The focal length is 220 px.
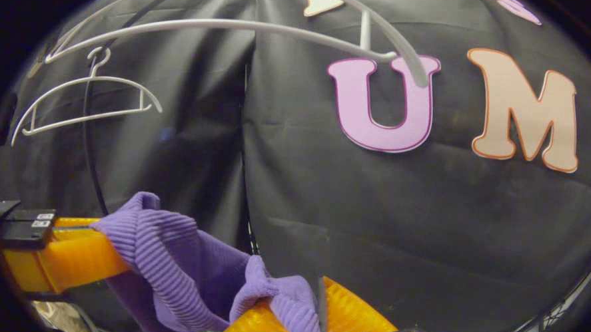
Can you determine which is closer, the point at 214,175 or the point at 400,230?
the point at 400,230

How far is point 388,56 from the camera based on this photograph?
12.6cm

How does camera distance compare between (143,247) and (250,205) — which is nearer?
(143,247)

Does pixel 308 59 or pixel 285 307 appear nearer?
pixel 285 307

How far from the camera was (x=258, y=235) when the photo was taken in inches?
29.19

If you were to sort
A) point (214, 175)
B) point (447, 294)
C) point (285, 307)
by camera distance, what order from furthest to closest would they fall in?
1. point (214, 175)
2. point (447, 294)
3. point (285, 307)

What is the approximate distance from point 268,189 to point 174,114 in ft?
1.368

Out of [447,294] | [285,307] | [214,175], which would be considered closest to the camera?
[285,307]

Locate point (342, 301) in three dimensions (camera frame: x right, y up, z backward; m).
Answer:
(0.024, -0.080, -0.087)

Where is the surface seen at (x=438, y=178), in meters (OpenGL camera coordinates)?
(0.342, -0.024, -0.428)

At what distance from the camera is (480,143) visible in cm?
34.2

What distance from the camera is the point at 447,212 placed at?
0.414 m

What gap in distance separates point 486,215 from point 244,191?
772 mm

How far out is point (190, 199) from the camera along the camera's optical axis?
598 millimetres

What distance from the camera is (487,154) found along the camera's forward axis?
33.4cm

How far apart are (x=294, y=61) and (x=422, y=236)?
70.4 centimetres

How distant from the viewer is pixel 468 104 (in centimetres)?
34.2

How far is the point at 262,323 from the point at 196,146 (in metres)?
0.629

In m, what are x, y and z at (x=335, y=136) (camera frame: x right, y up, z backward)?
(0.111, 0.097, -0.584)

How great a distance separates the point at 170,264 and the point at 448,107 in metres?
0.552

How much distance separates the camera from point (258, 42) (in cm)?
67.8

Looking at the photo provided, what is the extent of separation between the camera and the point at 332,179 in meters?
0.596

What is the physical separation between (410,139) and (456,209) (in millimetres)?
231
